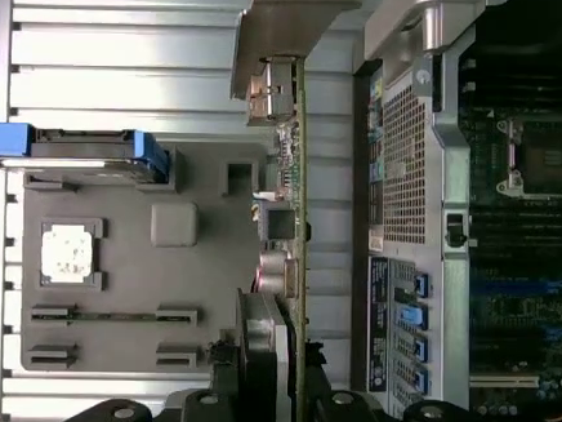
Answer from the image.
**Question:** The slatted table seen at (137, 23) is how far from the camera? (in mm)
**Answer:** 460 millimeters

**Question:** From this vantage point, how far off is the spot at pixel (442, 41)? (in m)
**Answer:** 0.316 meters

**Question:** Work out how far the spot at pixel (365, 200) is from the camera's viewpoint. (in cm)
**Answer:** 46.1 centimeters

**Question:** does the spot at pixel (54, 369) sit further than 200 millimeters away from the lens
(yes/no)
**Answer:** yes

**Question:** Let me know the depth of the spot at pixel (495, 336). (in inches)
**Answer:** 18.4 inches

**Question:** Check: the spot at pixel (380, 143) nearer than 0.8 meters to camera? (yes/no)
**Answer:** yes

